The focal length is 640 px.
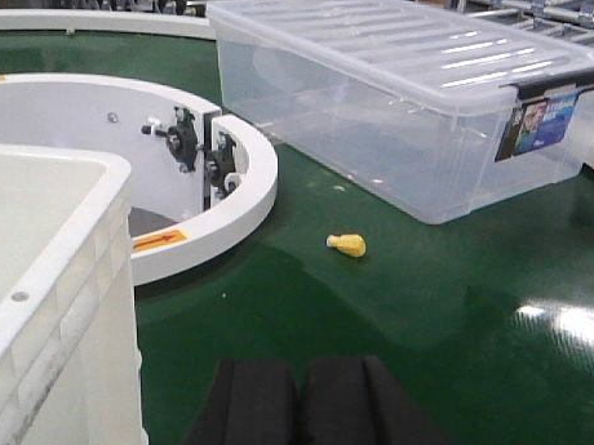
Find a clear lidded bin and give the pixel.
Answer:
[400, 88]

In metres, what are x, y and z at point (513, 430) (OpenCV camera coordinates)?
(0.170, 0.164, 0.504)

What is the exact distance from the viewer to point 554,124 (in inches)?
33.06

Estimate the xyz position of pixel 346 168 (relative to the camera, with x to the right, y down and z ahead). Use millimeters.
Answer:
(71, -77, 912)

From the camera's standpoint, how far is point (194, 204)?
1104 mm

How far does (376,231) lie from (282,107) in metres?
0.317

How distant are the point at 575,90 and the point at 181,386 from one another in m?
0.610

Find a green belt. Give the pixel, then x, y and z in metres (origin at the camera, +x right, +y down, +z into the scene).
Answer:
(488,334), at (0.183, 0.108, 0.609)

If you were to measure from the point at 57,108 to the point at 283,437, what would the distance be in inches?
45.20

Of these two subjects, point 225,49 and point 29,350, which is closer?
point 29,350

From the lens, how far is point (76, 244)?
29.5 centimetres

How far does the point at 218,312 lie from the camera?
2.031ft

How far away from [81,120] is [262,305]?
2.227ft

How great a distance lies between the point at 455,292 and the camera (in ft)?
2.197

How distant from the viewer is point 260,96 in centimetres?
104.4

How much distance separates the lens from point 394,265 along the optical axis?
713 millimetres

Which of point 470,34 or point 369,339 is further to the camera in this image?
point 470,34

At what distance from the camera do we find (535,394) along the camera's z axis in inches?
21.26

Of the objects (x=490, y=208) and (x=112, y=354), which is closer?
(x=112, y=354)
